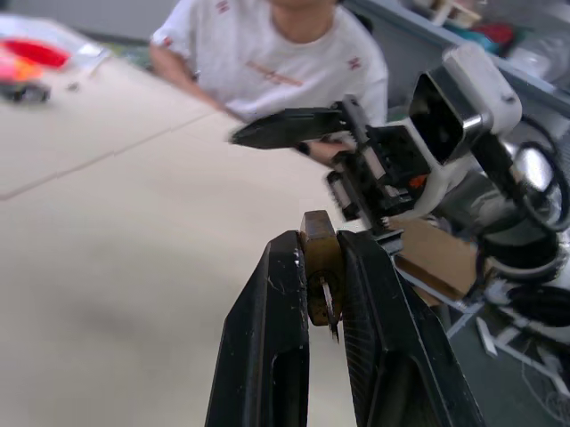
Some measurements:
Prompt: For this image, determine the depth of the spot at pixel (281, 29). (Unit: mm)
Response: 731 millimeters.

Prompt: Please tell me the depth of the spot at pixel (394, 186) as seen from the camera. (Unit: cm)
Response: 19.8 centimeters.

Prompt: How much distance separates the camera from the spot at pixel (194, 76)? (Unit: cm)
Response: 79.5 centimeters.

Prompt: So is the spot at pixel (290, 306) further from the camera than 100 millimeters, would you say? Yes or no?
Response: No.

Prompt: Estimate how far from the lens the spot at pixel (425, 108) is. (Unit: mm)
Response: 191 millimeters.

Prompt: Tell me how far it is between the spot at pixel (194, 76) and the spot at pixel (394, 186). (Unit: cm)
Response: 71.9 centimeters.

